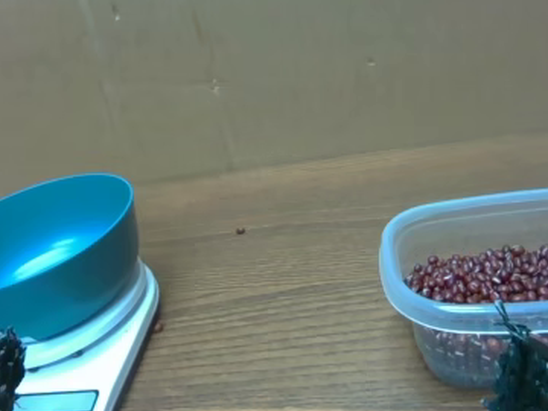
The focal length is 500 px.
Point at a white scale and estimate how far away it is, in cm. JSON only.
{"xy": [79, 364], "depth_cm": 34.6}
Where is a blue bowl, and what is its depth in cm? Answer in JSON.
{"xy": [46, 285], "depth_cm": 31.8}
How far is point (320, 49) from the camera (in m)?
0.576
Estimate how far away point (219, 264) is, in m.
0.465
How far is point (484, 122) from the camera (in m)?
0.580
